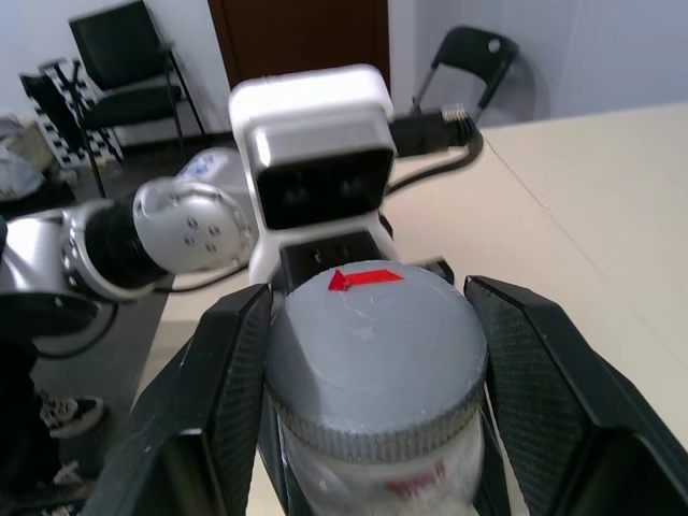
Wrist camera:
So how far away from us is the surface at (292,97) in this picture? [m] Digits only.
0.121
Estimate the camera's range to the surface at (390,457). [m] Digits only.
0.071
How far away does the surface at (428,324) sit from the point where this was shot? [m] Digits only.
0.084
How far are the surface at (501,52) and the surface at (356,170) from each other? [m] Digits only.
1.067
